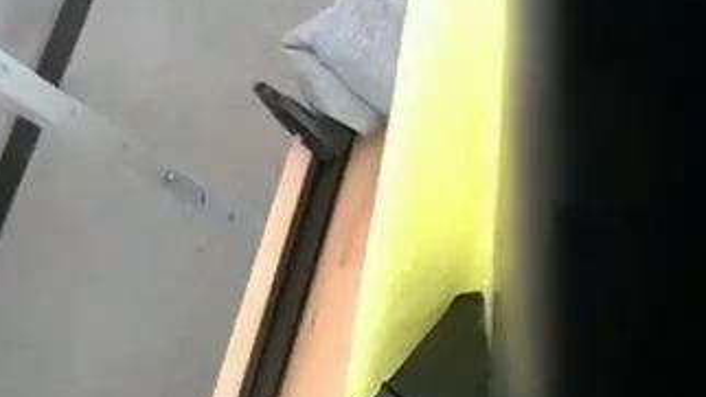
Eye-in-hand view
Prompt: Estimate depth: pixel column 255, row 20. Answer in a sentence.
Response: Pixel column 255, row 20 lies at roughly 151.9 centimetres from the camera.

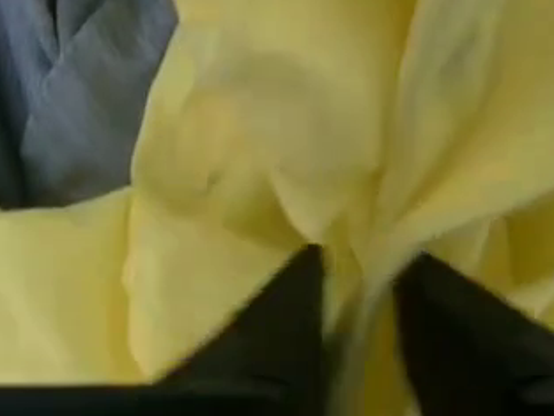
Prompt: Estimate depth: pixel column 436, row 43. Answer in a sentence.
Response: Pixel column 436, row 43 lies at roughly 9.6 centimetres from the camera.

